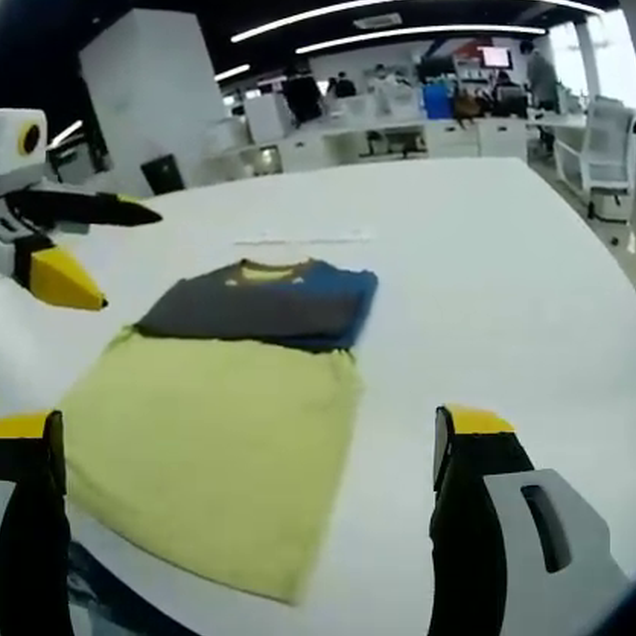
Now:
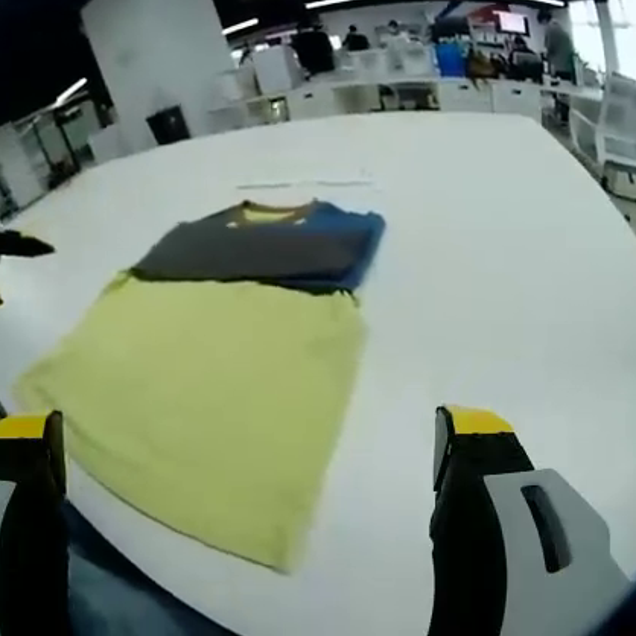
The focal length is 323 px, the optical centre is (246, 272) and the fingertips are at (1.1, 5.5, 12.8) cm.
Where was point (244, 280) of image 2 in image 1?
[245, 339]
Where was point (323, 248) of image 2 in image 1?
[320, 308]
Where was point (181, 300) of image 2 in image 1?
[184, 358]
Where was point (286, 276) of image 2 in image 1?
[286, 335]
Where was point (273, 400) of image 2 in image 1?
[277, 454]
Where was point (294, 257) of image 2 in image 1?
[292, 317]
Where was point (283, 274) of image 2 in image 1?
[283, 334]
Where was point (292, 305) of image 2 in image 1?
[292, 364]
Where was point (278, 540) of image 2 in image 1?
[285, 576]
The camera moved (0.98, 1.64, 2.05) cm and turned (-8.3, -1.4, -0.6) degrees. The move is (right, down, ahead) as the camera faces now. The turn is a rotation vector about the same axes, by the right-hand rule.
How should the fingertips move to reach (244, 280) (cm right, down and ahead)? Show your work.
Same point in image 1: (245, 339)
Lens distortion: too large to triangulate
Estimated depth ~ 37.7 cm
Right of the camera = (x - centre x) * depth / focal length = (244 - 246) * 37.7 / 323 = -0.2 cm
Down from the camera = (y - centre y) * depth / focal length = (280 - 272) * 37.7 / 323 = 0.9 cm
Offset = (right, down, depth) - fingertips = (-0.2, 0.9, 37.7) - (1.1, 5.5, 12.8) = (-1.3, -4.6, 24.9) cm
Between the fingers? no
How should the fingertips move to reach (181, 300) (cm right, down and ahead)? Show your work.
Same point in image 1: (184, 358)
Lens distortion: too large to triangulate
Estimated depth ~ 38.0 cm
Right of the camera ~ -7.8 cm
Down from the camera ~ 3.3 cm
Offset = (right, down, depth) - fingertips = (-7.8, 3.3, 38.0) - (1.1, 5.5, 12.8) = (-8.9, -2.2, 25.2) cm
Between the fingers? no
